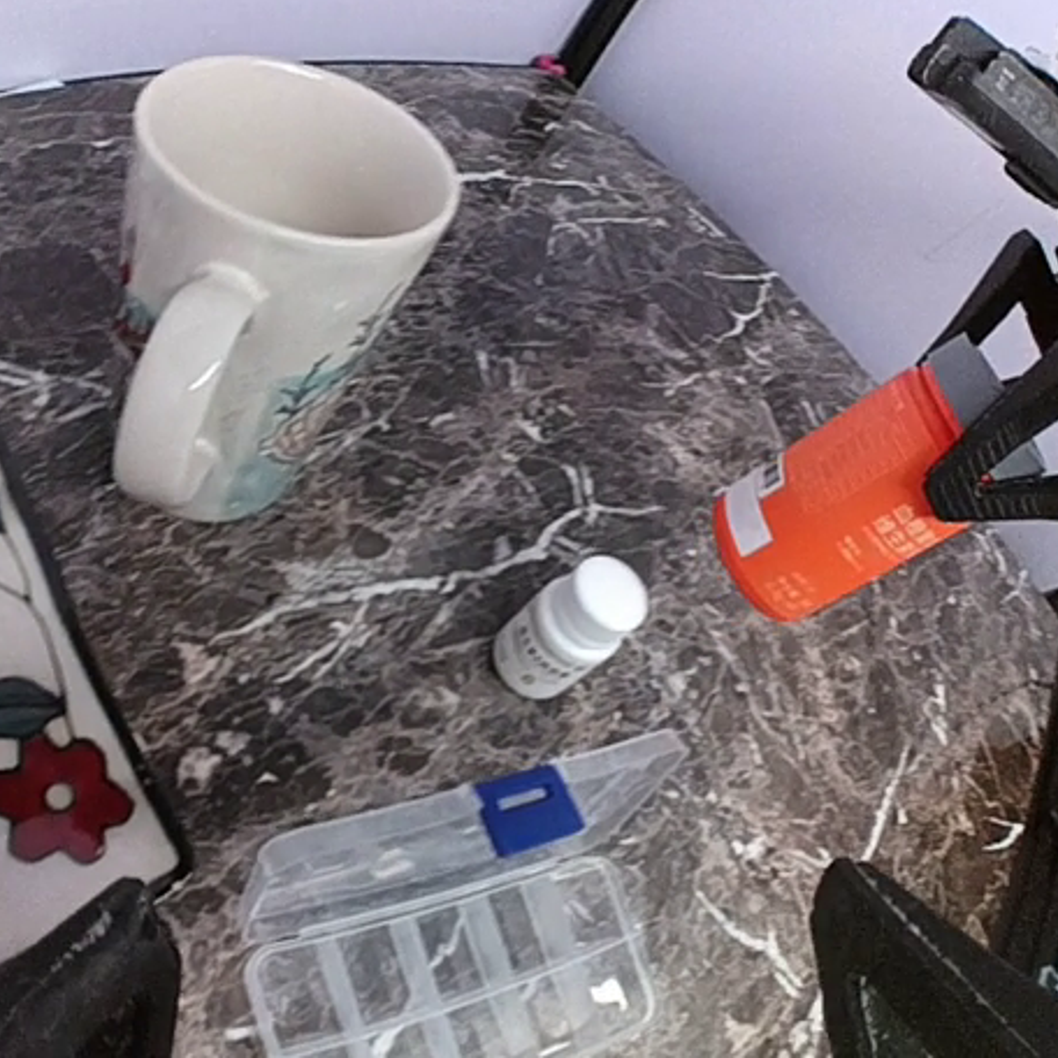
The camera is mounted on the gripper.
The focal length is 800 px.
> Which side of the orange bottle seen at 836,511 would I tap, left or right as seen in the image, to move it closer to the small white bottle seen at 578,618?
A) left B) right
B
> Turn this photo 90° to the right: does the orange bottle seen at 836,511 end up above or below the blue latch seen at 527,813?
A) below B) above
A
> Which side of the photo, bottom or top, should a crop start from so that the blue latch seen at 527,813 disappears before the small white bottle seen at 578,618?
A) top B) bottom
B
